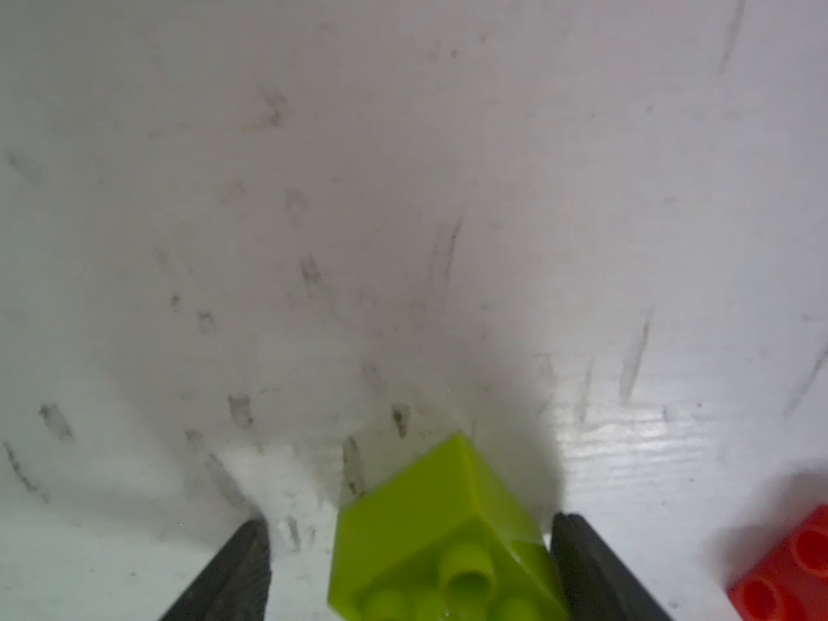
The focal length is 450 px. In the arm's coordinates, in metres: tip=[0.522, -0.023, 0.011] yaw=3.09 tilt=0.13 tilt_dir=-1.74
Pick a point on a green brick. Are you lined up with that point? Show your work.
Green brick: at (445, 582)
Spot straight below the gripper: (412, 546)
Gap right in the image: about 0.004 m
Gap up in the image: about 0.012 m (measured parallel to the ground, though from here the point appears below the landing spot)
Image right, in the arm's axes = (cos(yaw), sin(yaw)) = (cos(3.09), sin(3.09)) = (-0.999, 0.052)
Image up, in the arm's axes = (-sin(yaw), cos(yaw)) = (-0.052, -0.999)
Move = gap right * image right + gap up * image up = 0.004 * (-0.999, 0.052) + 0.012 * (-0.052, -0.999) = (-0.005, -0.012) m
Target = tip + move = (0.522, -0.023) + (-0.005, -0.012) = (0.517, -0.035) m
Distance to move = sqrt((-0.005)^2 + (-0.012)^2) = 0.013 m
Lined up (within 0.02 m)? 0.013 < 0.02, so yes
